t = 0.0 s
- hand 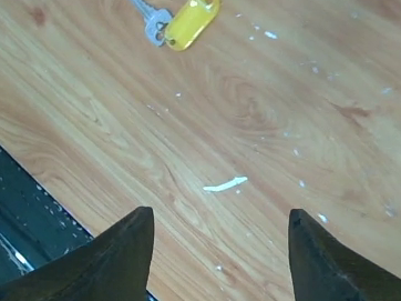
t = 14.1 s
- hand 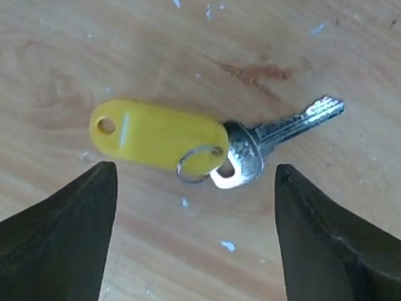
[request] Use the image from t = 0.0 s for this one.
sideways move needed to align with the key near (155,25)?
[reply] 5.4 cm to the left
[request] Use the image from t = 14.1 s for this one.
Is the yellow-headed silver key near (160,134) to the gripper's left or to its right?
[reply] Left
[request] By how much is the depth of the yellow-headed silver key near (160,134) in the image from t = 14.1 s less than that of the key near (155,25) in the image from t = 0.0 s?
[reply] 15.2 cm
